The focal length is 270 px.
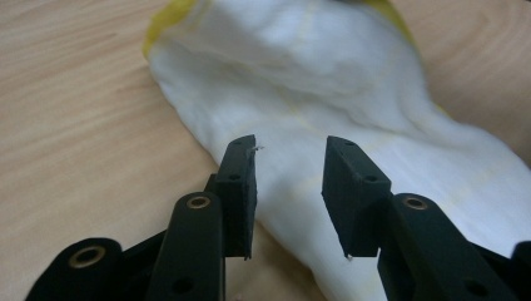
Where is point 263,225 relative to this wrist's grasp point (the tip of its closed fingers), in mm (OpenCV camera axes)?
(-10, 25, 4)

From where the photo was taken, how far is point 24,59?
0.591 ft

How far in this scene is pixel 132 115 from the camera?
161 mm

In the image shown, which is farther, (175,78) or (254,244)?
(175,78)

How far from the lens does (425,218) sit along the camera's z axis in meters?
0.063

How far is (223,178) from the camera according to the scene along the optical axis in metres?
0.075

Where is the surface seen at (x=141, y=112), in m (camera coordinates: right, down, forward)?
(-0.075, -0.023, 0.163)

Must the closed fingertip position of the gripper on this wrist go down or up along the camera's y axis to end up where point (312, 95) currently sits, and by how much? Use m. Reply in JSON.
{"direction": "up", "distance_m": 0.037}

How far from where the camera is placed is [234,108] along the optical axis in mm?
133

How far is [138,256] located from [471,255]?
7.1 centimetres

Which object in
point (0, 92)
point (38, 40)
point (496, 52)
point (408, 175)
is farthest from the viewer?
point (496, 52)

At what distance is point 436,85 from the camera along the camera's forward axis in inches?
7.86

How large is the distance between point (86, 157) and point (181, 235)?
0.114 metres

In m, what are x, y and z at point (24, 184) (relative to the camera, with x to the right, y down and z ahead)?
(-0.119, 0.016, 0.132)

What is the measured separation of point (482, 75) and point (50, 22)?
13.21 inches

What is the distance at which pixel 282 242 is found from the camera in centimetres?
11.8

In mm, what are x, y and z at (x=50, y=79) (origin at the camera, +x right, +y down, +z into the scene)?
(-137, -45, 172)

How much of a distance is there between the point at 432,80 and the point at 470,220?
13.2 cm

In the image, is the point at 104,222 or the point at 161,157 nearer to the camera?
the point at 104,222

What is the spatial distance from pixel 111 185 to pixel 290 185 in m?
0.092

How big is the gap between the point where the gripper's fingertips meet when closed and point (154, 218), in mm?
68

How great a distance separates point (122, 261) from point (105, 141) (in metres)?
0.111

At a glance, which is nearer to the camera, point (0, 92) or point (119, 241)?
point (119, 241)

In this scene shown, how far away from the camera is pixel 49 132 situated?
0.150 m

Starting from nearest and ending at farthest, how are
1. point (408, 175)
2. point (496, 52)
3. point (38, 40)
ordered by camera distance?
point (408, 175), point (38, 40), point (496, 52)

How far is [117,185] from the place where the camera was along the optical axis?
0.136 metres

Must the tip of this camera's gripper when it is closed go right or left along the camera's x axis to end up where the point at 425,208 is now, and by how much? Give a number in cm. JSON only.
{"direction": "right", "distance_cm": 2.9}
